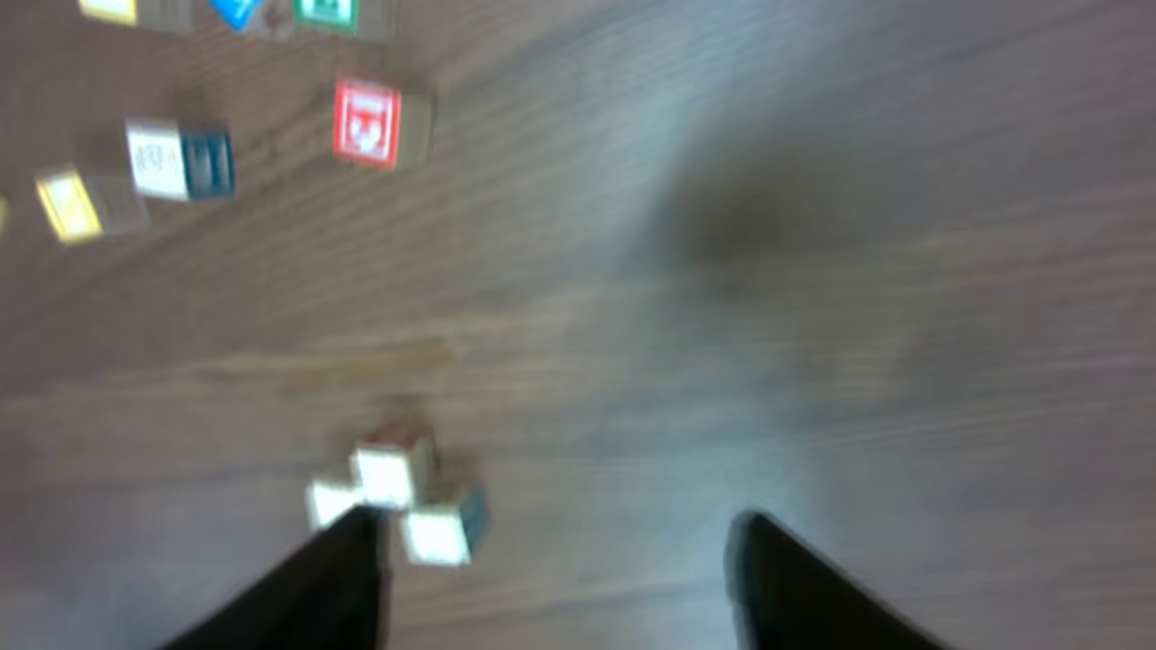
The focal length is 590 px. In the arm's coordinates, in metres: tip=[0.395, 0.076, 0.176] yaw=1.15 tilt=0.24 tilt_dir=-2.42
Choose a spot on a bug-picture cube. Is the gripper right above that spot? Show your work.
Bug-picture cube: at (443, 524)
Spot straight below the gripper: (665, 273)
Offset right in the image ≈ -0.105 m
Offset up in the image ≈ -0.133 m
Image right, in the arm's axes = (cos(yaw), sin(yaw)) = (cos(1.15), sin(1.15)) = (0.408, 0.913)
Image up, in the arm's axes = (-sin(yaw), cos(yaw)) = (-0.913, 0.408)
Move = offset right * image right + offset up * image up = -0.105 * (0.408, 0.913) + (-0.133) * (-0.913, 0.408) = (0.079, -0.150) m
Target = tip + move = (0.395, 0.076) + (0.079, -0.150) = (0.474, -0.074) m
Distance to move = sqrt(0.079^2 + (-0.150)^2) = 0.170 m
Lined up (within 0.02 m)? 0.170 >= 0.02, so no
